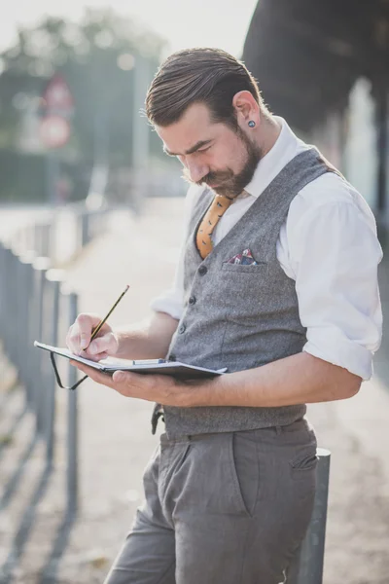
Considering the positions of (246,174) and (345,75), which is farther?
(345,75)

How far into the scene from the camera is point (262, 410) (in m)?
3.66

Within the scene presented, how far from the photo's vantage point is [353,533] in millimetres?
7139

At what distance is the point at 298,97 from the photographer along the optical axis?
4144 cm

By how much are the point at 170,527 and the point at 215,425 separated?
1.20 ft

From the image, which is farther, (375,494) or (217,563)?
(375,494)

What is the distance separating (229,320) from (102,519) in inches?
159

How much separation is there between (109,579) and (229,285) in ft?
2.95

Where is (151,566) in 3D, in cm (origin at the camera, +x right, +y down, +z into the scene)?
(-11, 70, 389)

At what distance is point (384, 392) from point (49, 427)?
3114 millimetres

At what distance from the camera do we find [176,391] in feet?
11.8

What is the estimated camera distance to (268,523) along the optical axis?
362 cm

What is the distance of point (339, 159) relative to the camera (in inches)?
1628

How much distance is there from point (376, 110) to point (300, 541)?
27.0m

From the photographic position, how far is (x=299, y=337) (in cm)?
365

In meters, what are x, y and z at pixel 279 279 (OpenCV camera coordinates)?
(0.20, -0.03, 3.54)

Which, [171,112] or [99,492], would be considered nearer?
[171,112]

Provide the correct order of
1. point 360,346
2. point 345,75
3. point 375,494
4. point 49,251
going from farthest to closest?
point 345,75, point 49,251, point 375,494, point 360,346

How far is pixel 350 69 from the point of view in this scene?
28.8m

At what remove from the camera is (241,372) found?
3514 millimetres

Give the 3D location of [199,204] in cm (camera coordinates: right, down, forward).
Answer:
(1, -24, 416)

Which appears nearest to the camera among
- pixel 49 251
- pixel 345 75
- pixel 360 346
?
pixel 360 346

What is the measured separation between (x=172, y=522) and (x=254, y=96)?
1.07m
